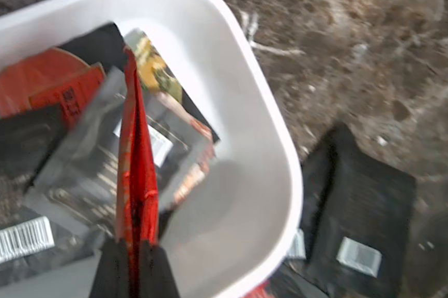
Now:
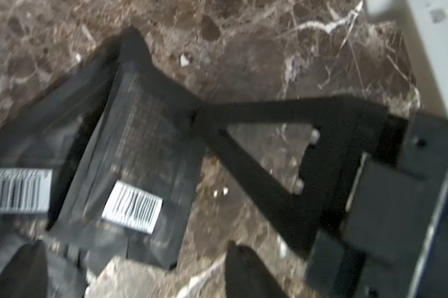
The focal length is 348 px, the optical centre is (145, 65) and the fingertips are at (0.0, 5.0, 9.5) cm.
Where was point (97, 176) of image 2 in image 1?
[332, 234]
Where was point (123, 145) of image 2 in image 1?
[347, 212]
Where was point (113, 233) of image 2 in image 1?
[348, 274]
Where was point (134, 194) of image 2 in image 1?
[359, 247]
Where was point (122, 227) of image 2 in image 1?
[353, 270]
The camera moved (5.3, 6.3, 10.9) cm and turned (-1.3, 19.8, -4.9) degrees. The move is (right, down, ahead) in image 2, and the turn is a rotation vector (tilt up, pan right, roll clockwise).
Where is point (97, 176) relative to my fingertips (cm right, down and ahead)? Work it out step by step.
Same point in image 1: (332, 234)
Lens distortion: small
Corrected for the turn = (332, 234) rotated by (1.3, -19.8, 4.9) degrees = (183, 216)
Disparity in x = 183 - 97 = 86 px
Pixels from centre = 183 - 145 = 38 px
Depth = (focal length × move right - pixels from centre × move ahead) / disparity = (348 × 5.3 - 38 × 10.9) / 86 = (1844.4 - 414.2) / 86 = 1430.2 / 86 = 16.6 cm
Right of the camera ≈ -2.3 cm
Down from the camera ≈ 5.0 cm
From the fingertips = (right, down, depth) - fingertips = (-2.3, 5.0, 16.6) - (0.0, 5.0, 9.5) = (-2.3, 0.0, 7.1) cm
Would closing now pinch that exact spot? no
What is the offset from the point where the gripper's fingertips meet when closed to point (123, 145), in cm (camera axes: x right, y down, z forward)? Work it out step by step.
Same point in image 1: (347, 212)
Lens distortion: small
Corrected for the turn = (347, 212) rotated by (1.3, -19.8, 4.9) degrees = (197, 196)
Disparity in x = 197 - 123 = 74 px
Pixels from centre = 197 - 145 = 52 px
Depth = (focal length × move right - pixels from centre × move ahead) / disparity = (348 × 5.3 - 52 × 10.9) / 74 = (1844.4 - 566.8) / 74 = 1277.6 / 74 = 17.3 cm
Right of the camera ≈ -1.1 cm
Down from the camera ≈ 3.7 cm
From the fingertips = (right, down, depth) - fingertips = (-1.1, 3.7, 17.3) - (0.0, 5.0, 9.5) = (-1.1, -1.3, 7.8) cm
Would closing now pinch that exact spot? no
